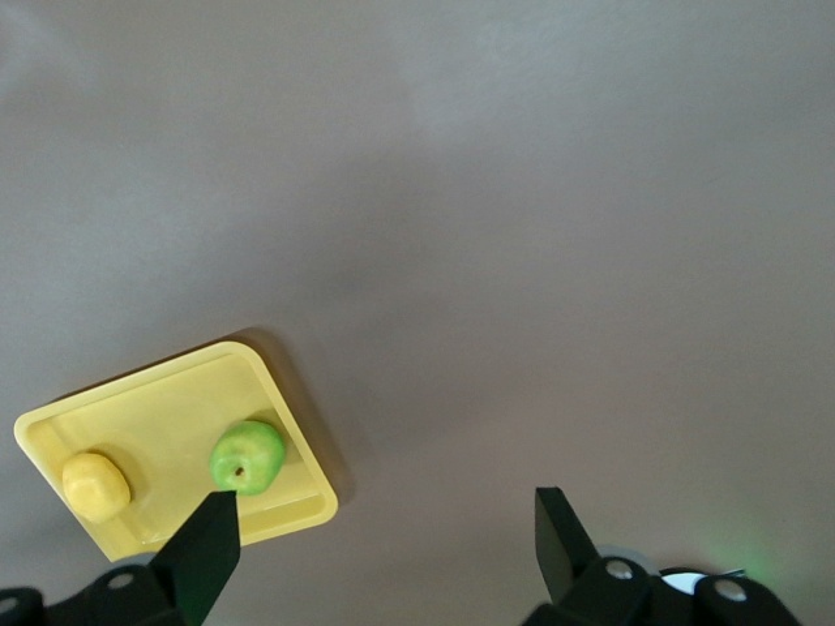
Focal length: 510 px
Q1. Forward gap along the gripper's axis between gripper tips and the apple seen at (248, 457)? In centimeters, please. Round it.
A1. 37 cm

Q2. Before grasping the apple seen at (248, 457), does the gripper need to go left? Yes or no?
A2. yes

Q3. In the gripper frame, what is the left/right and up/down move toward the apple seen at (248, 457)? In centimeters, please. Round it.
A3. 17 cm left; 14 cm down

